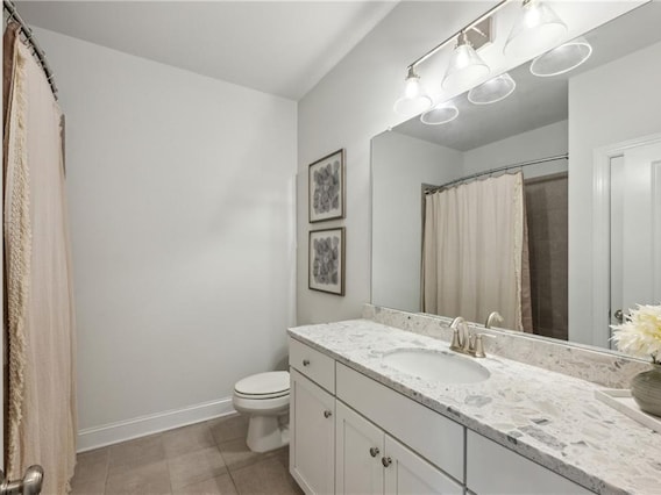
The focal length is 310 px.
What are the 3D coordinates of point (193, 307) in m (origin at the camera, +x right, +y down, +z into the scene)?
(-1.02, 0.45, 2.28)

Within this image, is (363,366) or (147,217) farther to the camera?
(147,217)

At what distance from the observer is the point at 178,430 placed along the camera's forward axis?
215 centimetres

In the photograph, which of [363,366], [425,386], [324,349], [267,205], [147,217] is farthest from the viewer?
[267,205]

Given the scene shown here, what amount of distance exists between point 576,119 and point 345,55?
1554mm

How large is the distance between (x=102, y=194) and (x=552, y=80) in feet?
8.03

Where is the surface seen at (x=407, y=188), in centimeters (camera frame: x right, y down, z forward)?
(42, -32, 172)

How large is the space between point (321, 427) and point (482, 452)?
0.78 metres

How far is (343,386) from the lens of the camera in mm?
1218

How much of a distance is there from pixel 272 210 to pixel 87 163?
4.21 ft

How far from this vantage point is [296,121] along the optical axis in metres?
2.74

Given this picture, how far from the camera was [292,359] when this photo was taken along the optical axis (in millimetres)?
1607

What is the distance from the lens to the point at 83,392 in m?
1.92

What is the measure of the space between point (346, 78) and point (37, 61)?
1.63m

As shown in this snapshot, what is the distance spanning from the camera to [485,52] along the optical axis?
53.1 inches

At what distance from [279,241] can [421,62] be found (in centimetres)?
164

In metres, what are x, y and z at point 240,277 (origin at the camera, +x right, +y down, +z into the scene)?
(-0.73, 0.24, 2.47)

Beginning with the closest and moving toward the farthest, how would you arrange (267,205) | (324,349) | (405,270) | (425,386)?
1. (425,386)
2. (324,349)
3. (405,270)
4. (267,205)

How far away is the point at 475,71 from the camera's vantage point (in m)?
1.35

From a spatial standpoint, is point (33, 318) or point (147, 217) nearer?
point (33, 318)

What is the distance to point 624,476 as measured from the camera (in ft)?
1.89

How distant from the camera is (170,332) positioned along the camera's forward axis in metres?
2.19

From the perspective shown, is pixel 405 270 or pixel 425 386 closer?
pixel 425 386
